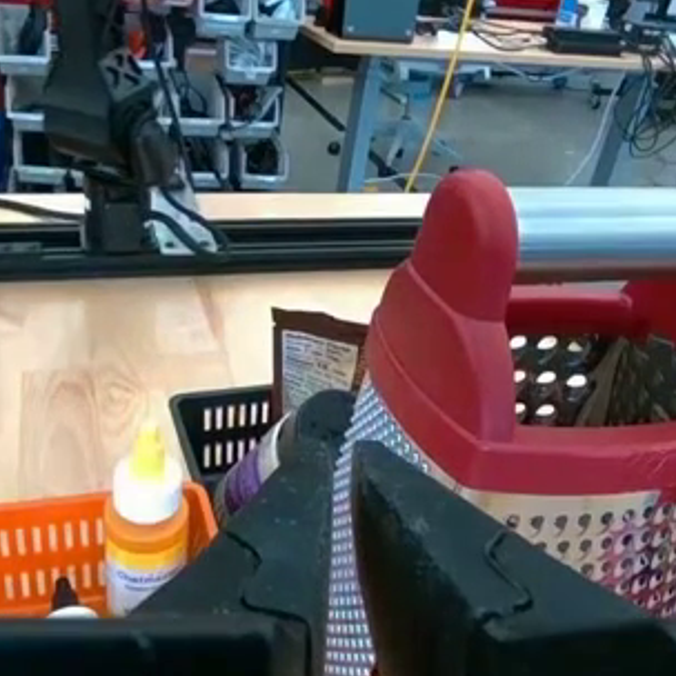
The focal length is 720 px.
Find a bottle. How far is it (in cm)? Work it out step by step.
Pixel: (145, 512)
Opposite edges: (105, 519), (187, 519)
Span in pixels = 187 − 105 = 82 px
Real span ≈ 3.3 cm
Depth = focal length × real span / span in pixels = 720 × 3.3 / 82 = 29.0 cm
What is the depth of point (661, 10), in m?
2.98
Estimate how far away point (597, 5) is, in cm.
240.8
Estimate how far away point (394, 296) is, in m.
0.21
